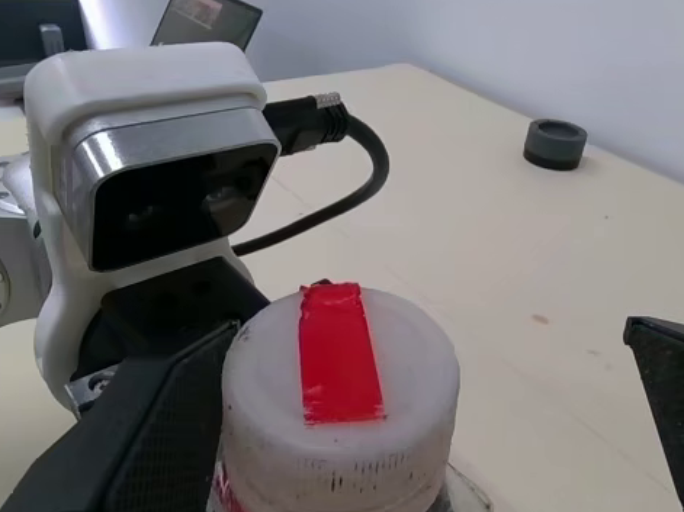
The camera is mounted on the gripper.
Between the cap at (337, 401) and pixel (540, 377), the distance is 30.1 centimeters.
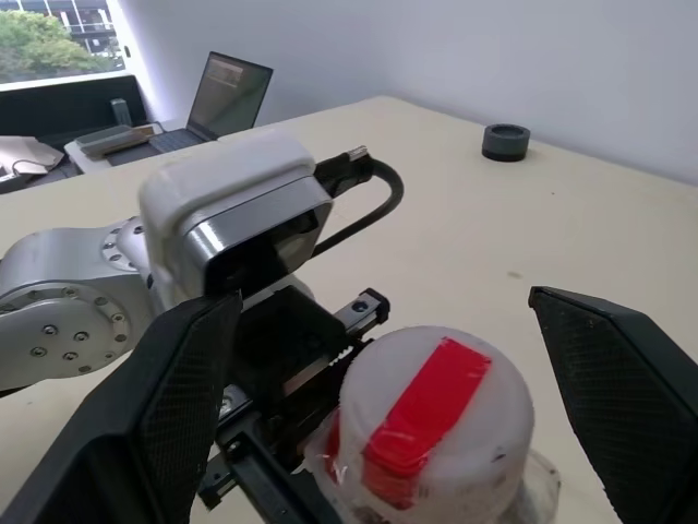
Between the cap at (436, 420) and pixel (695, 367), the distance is 4.2 centimeters.
